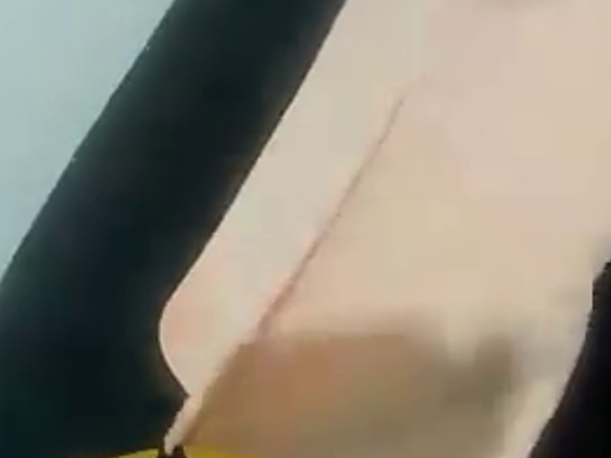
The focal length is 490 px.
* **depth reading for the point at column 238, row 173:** 32.3 cm
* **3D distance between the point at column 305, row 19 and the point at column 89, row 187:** 25.7 cm
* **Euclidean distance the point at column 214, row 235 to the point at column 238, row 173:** 4.9 cm
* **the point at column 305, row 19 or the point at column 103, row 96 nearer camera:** The point at column 305, row 19
